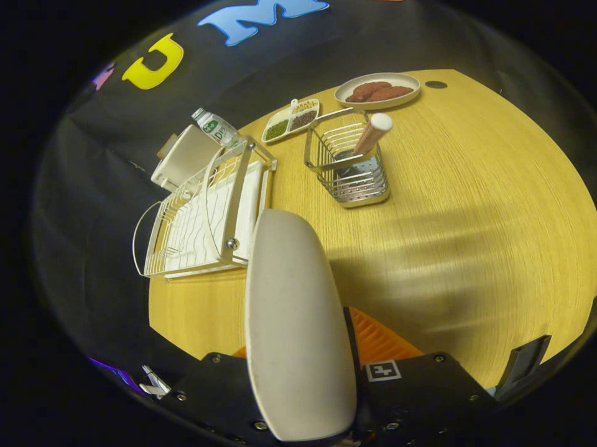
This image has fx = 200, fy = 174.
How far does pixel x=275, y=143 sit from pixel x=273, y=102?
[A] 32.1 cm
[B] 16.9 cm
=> [A]
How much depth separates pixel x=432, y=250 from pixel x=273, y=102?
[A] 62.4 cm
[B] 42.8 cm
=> [B]
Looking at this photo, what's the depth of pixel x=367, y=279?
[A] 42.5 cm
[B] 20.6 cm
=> [B]
